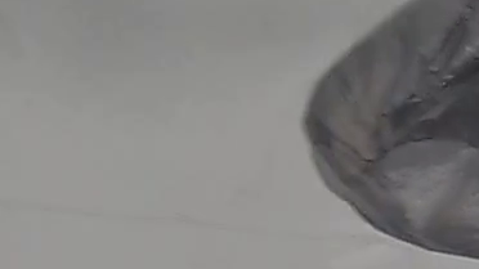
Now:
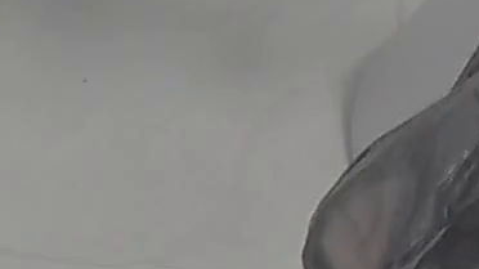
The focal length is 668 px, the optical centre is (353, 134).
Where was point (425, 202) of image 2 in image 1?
[411, 67]
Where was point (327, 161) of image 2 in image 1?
hidden
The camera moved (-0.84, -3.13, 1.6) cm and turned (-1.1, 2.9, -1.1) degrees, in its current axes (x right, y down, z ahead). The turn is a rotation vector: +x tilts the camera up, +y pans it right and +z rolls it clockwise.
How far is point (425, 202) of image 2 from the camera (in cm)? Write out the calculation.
Match in image 1: (411, 67)
Lens distortion: small
Without the rotation = (411, 67) rotated by (1.1, -2.9, 1.1) degrees = (379, 55)
Parallax in y = 55 − 202 = -147 px
Pixels from centre = 55 − 134 = -79 px
Depth = (focal length × move down − pixels from centre × move ahead) ÷ parallax = (668 × (-3.13) − (-79) × 1.6) ÷ (-147) = (-2090.84 − (-126.4)) ÷ (-147) = -1964.44 ÷ (-147) = 13.4 cm
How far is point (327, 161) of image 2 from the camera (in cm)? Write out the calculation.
Match in image 1: hidden, so can't triangulate
Depth ≈ 39.7 cm
